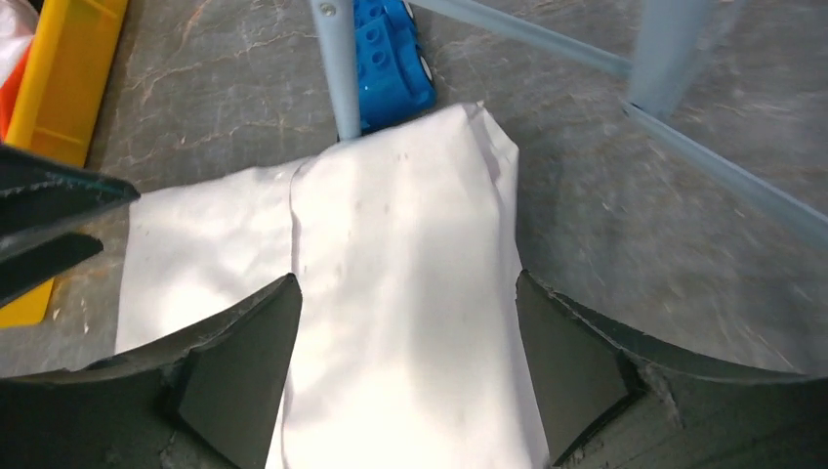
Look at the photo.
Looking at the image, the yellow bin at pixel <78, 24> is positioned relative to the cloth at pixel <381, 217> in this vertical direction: up.
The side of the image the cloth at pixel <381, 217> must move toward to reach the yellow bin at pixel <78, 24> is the left.
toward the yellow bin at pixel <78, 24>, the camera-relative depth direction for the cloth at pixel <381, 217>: farther
